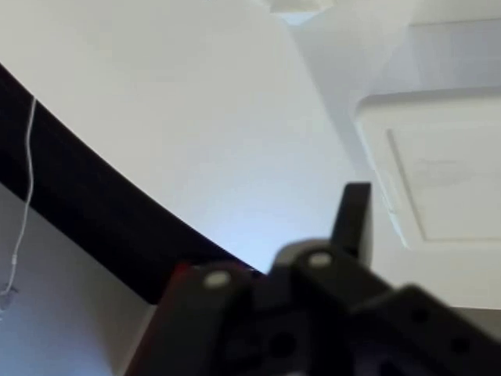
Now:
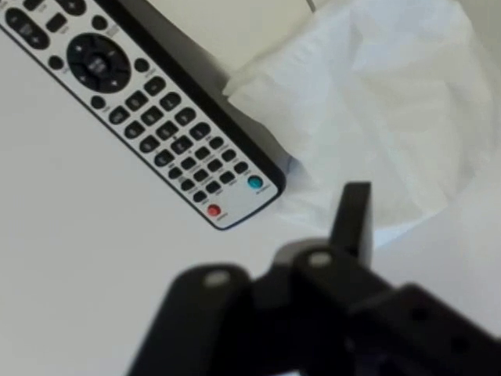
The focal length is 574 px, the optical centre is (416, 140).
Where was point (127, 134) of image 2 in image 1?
out of view
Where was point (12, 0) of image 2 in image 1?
out of view
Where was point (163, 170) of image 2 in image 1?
out of view
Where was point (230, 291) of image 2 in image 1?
on the gripper
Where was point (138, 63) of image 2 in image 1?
out of view
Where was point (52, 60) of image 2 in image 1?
out of view
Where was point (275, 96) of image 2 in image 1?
out of view
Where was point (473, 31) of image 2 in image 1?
out of view
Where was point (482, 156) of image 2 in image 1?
out of view
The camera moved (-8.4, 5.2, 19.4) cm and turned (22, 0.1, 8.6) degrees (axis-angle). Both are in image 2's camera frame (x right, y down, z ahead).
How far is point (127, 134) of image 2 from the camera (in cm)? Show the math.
Match in image 1: out of view, so can't triangulate
Depth by eye ≈ 28.9 cm
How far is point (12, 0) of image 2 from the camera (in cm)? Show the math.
Match in image 1: out of view, so can't triangulate
Depth by eye ≈ 26.2 cm
